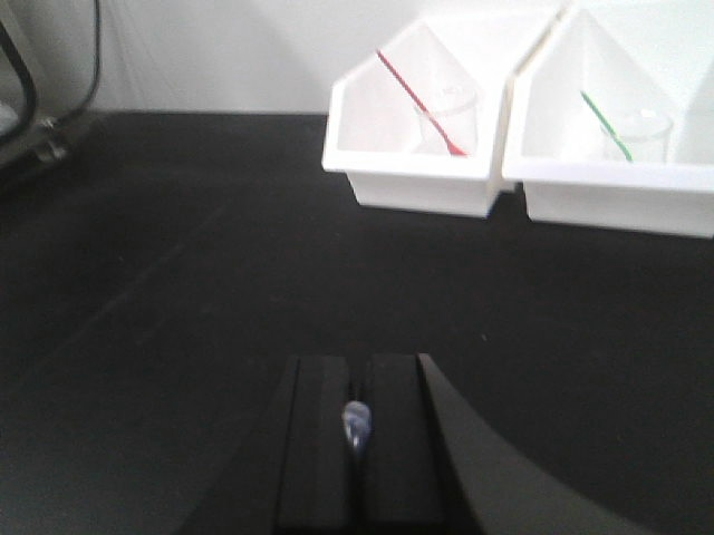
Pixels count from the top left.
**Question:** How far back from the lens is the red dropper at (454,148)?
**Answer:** approx. 51.5 centimeters

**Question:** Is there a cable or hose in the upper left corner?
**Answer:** Yes, a dark cable or hose hangs in the upper left corner.

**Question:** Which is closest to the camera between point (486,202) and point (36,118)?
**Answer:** point (486,202)

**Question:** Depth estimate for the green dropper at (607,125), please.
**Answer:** approx. 40.6 centimeters

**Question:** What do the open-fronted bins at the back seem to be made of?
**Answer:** White plastic

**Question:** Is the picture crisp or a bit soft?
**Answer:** The picture is a bit soft, with slightly blurred edges.

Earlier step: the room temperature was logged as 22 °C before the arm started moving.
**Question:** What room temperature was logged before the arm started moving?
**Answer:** 22 °C

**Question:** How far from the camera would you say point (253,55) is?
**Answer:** approx. 73.3 centimeters

